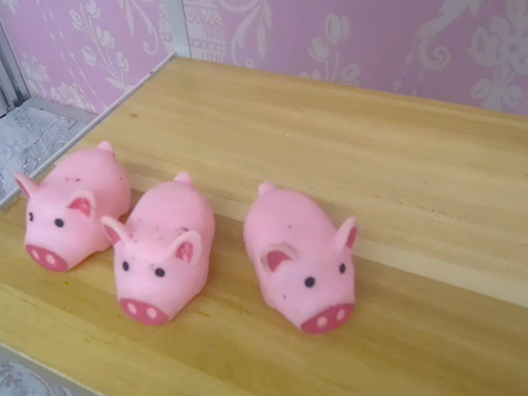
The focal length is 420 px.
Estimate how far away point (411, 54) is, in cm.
33.7
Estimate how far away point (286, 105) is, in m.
0.229
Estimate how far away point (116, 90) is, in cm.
53.3
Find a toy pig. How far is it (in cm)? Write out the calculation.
Location: (163, 240)
Endpoints: (115, 281), (214, 222)
Apparent span = sqrt((214 - 115)**2 + (281 - 222)**2) = 115 px
True span ~ 3.7 cm
Distance from the camera = focal length * true span / apparent span = 420 * 3.7 / 115 = 13.5 cm
